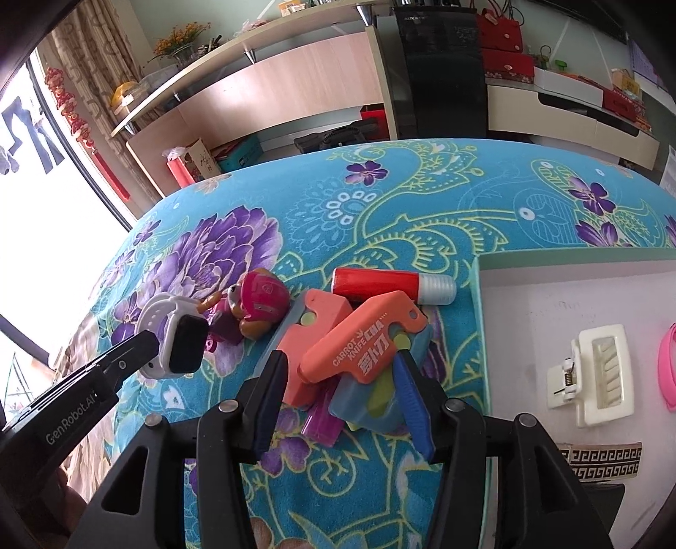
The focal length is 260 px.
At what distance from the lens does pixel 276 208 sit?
25.3 cm

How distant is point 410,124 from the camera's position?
3.621 ft

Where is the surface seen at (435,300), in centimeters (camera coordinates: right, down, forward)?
(5.7, 0.6, 14.3)

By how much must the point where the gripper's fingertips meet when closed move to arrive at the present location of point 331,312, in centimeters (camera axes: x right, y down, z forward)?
(-0.4, -2.4, 1.3)

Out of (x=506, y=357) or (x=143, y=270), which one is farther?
(x=143, y=270)

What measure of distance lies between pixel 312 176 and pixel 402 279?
0.591 feet

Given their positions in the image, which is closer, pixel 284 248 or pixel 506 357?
pixel 506 357

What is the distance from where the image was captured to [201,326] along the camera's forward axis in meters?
0.139

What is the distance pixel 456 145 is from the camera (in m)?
0.236

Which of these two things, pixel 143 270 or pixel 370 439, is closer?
pixel 370 439

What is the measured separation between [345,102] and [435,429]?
1.382 m

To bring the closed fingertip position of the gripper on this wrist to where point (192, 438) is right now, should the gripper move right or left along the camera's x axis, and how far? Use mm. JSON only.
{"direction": "left", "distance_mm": 47}

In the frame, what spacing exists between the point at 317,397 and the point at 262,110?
148.7cm

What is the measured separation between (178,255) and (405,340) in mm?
269

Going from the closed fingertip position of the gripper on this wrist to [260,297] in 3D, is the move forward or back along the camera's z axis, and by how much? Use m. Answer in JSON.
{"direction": "forward", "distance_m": 0.022}

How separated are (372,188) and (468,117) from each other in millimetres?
1037

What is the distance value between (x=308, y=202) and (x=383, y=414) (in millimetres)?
199

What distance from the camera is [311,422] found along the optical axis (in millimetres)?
116

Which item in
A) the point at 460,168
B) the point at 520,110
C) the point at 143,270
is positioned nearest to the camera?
the point at 460,168

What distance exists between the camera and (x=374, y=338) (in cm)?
11.9

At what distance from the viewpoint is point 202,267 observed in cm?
23.7

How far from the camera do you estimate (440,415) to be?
7.2 centimetres

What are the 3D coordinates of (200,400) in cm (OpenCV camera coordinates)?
(-9.6, 7.7, 15.2)

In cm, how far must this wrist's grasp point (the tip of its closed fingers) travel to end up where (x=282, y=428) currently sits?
5.4

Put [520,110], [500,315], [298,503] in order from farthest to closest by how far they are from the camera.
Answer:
[520,110] > [500,315] > [298,503]

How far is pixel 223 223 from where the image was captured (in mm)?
272

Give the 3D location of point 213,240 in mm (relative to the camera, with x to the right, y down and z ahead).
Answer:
(-134, -55, 257)
